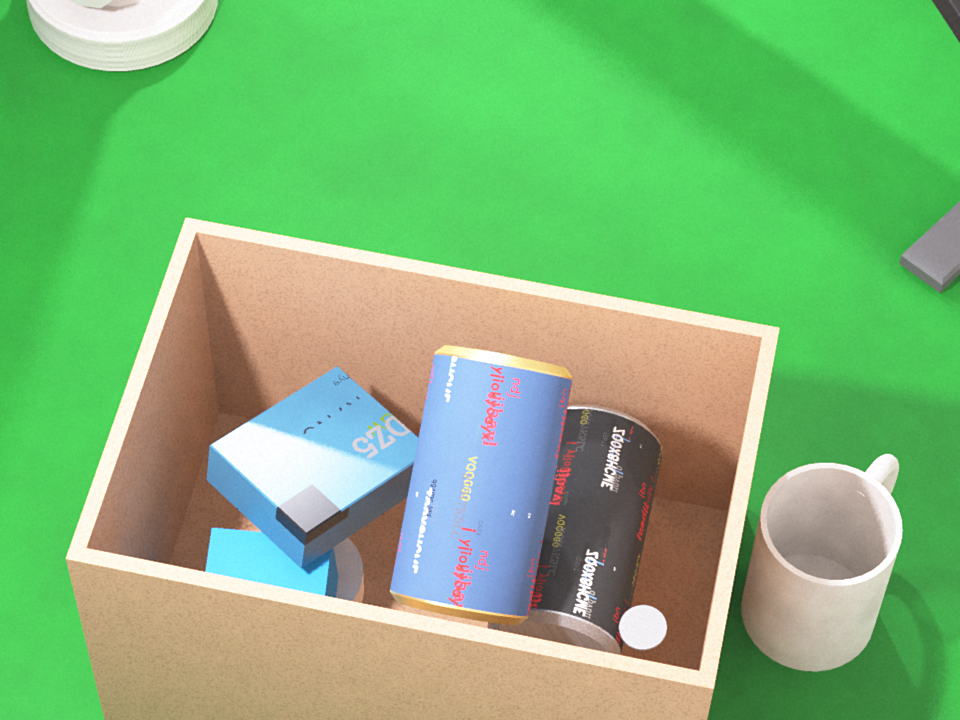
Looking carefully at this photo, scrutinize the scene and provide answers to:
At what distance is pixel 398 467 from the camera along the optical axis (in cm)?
126.4

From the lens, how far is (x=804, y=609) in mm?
1273

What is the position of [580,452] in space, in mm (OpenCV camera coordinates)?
(49, 45, 1247)

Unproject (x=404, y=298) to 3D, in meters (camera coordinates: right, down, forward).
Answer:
(-0.038, -0.031, 1.274)

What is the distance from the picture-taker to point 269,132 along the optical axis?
1.519 m

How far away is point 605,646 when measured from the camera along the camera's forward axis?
121.3 cm

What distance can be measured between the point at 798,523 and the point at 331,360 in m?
0.260

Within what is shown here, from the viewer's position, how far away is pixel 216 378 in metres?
1.375

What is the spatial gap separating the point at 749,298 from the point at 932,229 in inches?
4.56

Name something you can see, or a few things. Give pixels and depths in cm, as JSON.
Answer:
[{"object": "coin", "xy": [643, 628], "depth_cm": 121.6}, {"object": "can", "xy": [481, 485], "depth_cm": 115.9}]

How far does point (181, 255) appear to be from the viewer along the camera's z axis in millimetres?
1257

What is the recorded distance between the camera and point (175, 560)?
1.352 metres

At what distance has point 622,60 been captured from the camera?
1.555 metres

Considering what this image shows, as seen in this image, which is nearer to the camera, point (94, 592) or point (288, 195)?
point (94, 592)

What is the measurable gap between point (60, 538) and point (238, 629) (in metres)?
0.213

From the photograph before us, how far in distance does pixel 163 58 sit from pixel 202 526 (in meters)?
0.327

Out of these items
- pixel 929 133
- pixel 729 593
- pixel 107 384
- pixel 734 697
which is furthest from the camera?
pixel 929 133

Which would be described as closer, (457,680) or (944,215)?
(457,680)
